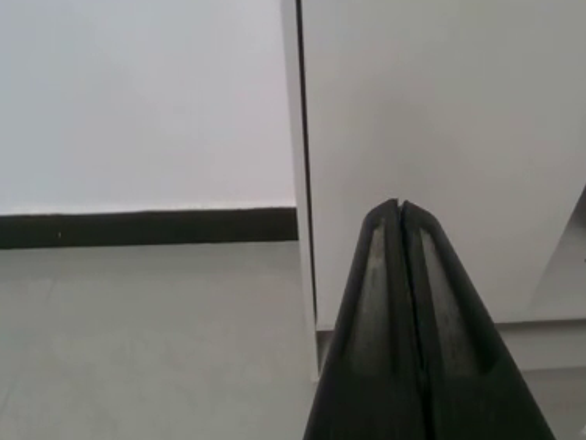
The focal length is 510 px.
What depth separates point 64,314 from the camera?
0.81 m

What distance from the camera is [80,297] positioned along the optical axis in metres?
0.83

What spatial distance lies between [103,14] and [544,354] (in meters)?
0.74

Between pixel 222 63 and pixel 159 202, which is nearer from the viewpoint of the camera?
pixel 222 63

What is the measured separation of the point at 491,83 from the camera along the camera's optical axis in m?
0.37

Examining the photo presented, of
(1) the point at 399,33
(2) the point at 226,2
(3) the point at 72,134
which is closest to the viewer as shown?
(1) the point at 399,33

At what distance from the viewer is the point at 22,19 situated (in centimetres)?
65.2

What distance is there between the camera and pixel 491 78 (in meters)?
0.37

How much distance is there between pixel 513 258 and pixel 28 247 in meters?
0.77

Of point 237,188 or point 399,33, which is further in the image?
point 237,188

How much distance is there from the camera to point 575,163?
1.377 ft

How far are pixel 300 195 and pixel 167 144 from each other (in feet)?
1.26

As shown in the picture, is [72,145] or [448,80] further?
[72,145]

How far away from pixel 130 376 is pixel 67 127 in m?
0.36

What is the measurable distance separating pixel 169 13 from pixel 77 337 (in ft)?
1.57

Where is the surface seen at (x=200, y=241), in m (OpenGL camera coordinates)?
(-0.154, -0.036, -0.877)

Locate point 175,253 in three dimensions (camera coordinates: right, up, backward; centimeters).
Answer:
(-19.4, -5.7, -87.3)

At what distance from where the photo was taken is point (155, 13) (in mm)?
639

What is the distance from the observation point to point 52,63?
68.8 centimetres

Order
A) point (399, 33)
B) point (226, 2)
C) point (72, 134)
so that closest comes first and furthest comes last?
point (399, 33) → point (226, 2) → point (72, 134)

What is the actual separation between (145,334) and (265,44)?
45.2 centimetres

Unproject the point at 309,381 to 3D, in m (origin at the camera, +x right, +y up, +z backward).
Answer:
(0.024, -0.230, -0.713)

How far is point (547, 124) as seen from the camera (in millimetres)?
392
